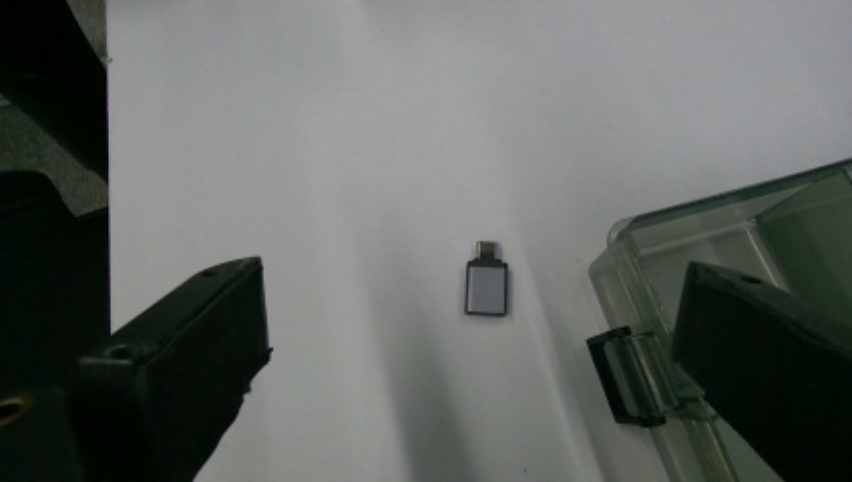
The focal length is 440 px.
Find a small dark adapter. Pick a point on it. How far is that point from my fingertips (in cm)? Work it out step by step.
Where the fingertips would meet: pixel (459, 266), depth ≈ 11.2 cm
Small dark adapter: pixel (487, 286), depth ≈ 15.1 cm
Forward = object depth - fingertip depth = 15.1 - 11.2 = 3.9 cm
Right of the fingertips ≈ 1.3 cm
Down from the fingertips ≈ 0.9 cm
Distance = sqrt(forward^2 + right^2 + down^2) = sqrt(3.9^2 + 1.3^2 + 0.9^2) = 4.2 cm
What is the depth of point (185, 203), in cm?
17.6
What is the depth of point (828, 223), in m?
0.13
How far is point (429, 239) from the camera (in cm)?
16.5
